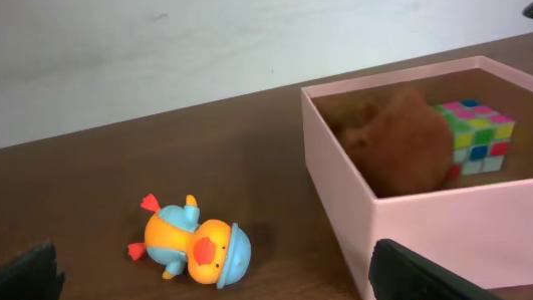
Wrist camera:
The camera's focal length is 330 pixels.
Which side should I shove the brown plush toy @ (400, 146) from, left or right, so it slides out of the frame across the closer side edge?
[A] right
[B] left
[B]
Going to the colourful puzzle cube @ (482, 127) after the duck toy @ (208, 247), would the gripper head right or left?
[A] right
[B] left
[A]
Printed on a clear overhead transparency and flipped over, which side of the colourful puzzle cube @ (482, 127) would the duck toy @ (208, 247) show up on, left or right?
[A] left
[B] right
[B]
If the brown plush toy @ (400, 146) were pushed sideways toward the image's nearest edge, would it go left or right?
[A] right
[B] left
[A]
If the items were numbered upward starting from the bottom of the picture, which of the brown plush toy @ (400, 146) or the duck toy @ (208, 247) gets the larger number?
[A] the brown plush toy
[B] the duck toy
[A]
